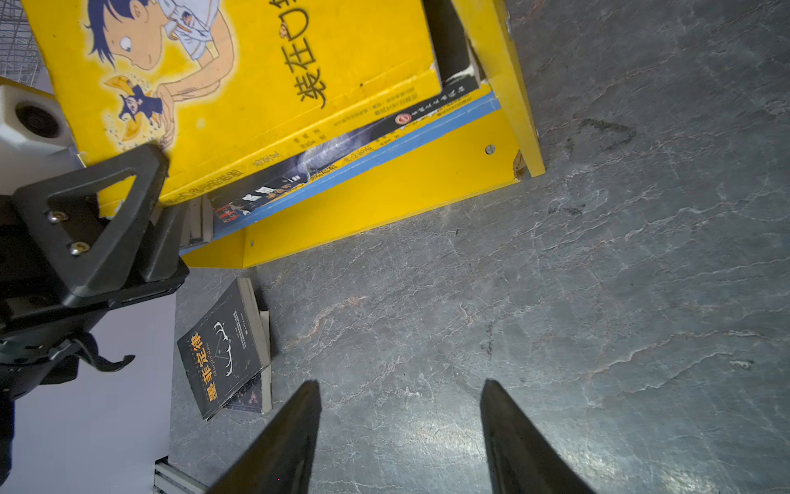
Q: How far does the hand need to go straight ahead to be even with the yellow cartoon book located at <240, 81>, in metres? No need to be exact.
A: 0.09
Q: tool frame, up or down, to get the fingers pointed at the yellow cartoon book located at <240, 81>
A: up
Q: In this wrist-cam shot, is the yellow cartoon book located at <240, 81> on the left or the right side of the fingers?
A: left
